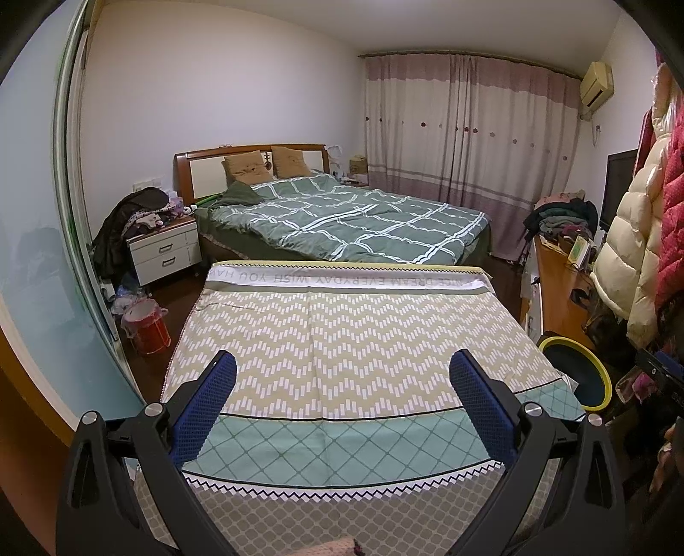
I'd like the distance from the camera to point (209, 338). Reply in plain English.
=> From the lens, point (209, 338) is about 1.2 feet away.
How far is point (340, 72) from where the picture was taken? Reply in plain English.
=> The distance between the lens and point (340, 72) is 9.0 feet.
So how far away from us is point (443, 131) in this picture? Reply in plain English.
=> As far as I can tell, point (443, 131) is 8.7 feet from the camera.
